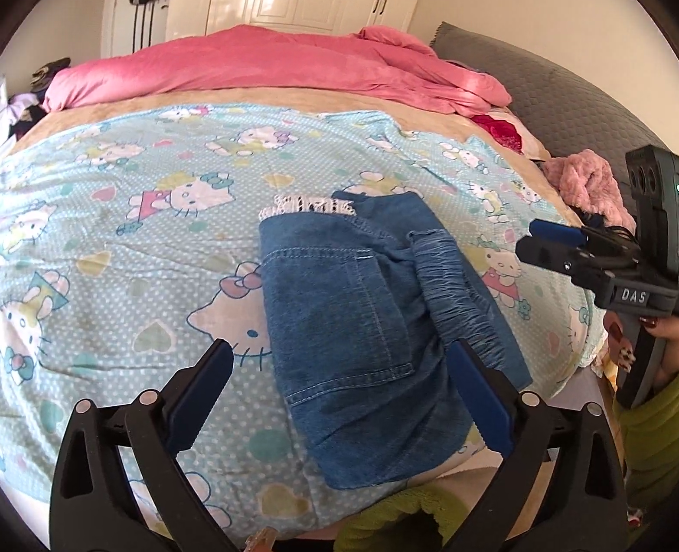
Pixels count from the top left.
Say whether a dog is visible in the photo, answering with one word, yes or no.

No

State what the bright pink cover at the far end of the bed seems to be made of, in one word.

Fabric

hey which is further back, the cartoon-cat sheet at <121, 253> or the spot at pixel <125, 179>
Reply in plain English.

It's the spot at pixel <125, 179>.

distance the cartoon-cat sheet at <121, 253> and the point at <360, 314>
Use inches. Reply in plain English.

About 8.1in.

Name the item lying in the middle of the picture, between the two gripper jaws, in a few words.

folded blue garment

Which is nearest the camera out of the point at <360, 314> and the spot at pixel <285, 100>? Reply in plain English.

The nearer one is the point at <360, 314>.

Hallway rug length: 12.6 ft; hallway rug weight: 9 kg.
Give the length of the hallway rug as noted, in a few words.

12.6 ft

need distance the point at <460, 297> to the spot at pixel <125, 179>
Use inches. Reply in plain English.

I get 14.3in.

